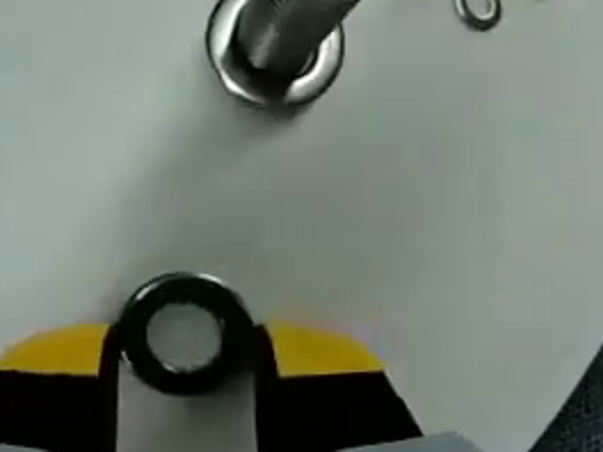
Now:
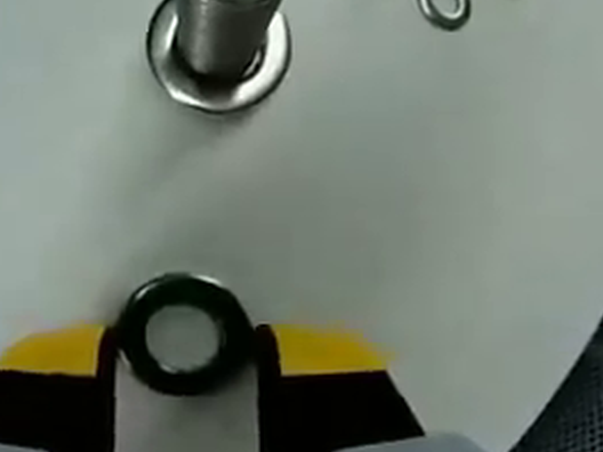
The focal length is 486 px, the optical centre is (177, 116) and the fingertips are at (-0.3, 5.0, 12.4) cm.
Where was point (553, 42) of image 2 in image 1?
[572, 45]
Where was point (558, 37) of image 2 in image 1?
[577, 40]
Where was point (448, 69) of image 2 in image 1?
[477, 71]
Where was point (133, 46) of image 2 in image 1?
[185, 43]
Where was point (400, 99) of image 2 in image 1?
[437, 97]
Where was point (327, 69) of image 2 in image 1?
[367, 69]
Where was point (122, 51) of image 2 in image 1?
[168, 49]
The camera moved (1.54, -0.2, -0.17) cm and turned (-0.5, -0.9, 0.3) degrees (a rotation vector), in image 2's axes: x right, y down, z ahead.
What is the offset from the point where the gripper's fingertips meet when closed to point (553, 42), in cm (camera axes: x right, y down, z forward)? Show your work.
In image 1: (572, 45)
Lens distortion: too large to triangulate
Depth by eye ≈ 13.4 cm
Right of the camera ≈ 13.5 cm
Down from the camera ≈ -2.7 cm
Offset = (right, down, depth) − fingertips = (13.5, -2.7, 13.4) − (-0.3, 5.0, 12.4) = (13.8, -7.7, 1.0) cm
Between the fingers? no
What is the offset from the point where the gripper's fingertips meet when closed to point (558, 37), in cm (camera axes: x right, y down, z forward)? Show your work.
In image 1: (577, 40)
Lens distortion: too large to triangulate
Depth by eye ≈ 13.4 cm
Right of the camera ≈ 13.8 cm
Down from the camera ≈ -2.9 cm
Offset = (right, down, depth) − fingertips = (13.8, -2.9, 13.4) − (-0.3, 5.0, 12.4) = (14.1, -7.9, 1.0) cm
Between the fingers? no
